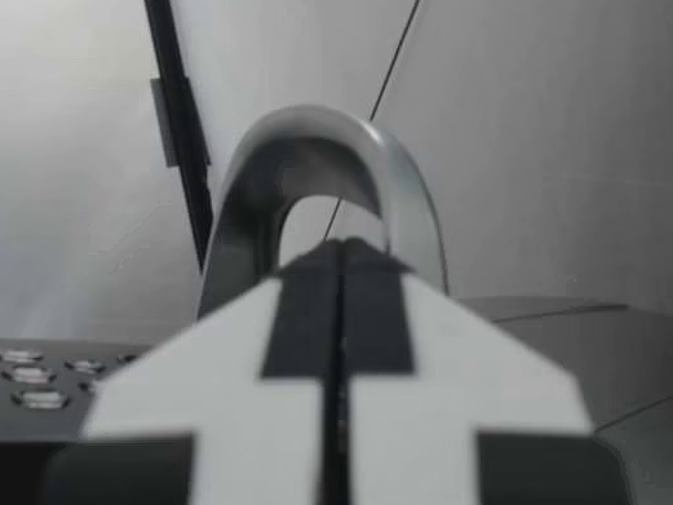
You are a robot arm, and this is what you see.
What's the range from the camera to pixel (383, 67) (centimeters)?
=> 46.2 centimeters
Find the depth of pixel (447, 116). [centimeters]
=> 42.6 centimeters
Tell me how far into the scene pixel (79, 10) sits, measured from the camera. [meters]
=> 0.721 meters
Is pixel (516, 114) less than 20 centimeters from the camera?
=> no
